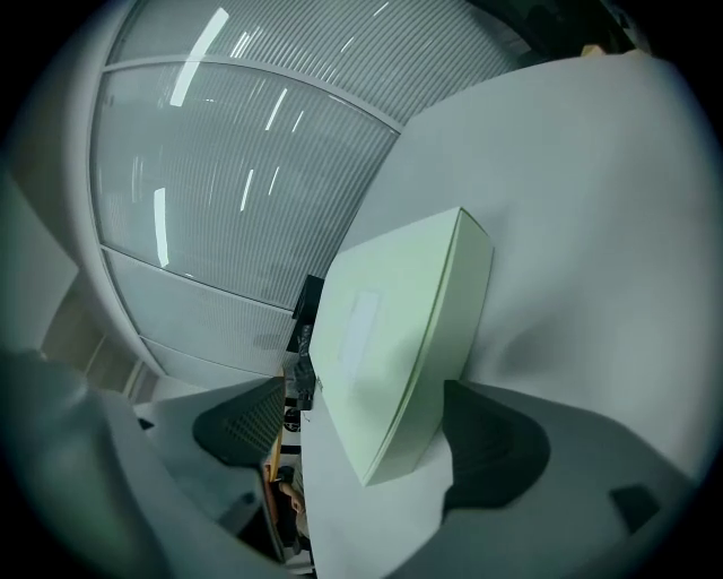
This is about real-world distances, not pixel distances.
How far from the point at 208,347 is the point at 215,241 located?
100.8 cm

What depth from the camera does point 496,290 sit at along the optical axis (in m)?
0.107

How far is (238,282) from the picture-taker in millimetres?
782

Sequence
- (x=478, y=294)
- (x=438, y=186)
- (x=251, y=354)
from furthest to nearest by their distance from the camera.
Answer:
(x=251, y=354) > (x=438, y=186) > (x=478, y=294)

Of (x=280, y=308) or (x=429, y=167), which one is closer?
(x=429, y=167)

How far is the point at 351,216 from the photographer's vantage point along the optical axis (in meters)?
0.661

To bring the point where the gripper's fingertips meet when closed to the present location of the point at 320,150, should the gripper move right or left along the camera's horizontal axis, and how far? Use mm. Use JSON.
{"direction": "left", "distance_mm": 138}

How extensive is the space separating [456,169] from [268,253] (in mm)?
769

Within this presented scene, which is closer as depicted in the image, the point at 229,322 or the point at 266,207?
the point at 266,207

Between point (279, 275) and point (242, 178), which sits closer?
point (242, 178)

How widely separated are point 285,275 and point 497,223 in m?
0.847

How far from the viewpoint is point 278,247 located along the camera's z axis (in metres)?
0.700

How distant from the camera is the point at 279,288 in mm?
853

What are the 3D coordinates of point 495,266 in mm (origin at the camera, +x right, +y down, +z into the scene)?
(104, -19, 112)

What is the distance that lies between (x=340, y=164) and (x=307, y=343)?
2.014ft

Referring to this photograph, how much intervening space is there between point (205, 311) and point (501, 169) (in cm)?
137.7

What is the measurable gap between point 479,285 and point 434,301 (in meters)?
0.044

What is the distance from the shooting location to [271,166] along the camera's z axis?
1.610ft

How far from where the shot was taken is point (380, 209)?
0.390 m

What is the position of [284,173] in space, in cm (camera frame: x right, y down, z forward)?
(-28.2, -42.2, 51.5)

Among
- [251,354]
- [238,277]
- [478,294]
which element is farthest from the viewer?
[251,354]

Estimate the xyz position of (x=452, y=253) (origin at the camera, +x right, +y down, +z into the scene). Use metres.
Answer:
(0.055, -0.022, 0.096)

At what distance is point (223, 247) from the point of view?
2.114 ft

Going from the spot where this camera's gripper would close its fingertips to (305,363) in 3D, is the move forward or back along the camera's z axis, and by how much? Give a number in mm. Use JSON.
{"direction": "forward", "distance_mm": 339}

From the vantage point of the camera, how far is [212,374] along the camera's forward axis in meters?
1.384

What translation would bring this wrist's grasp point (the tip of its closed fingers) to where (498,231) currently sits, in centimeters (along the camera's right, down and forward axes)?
(12.0, -10.2, 0.8)

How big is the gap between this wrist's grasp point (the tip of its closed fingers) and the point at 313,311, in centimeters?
44.0
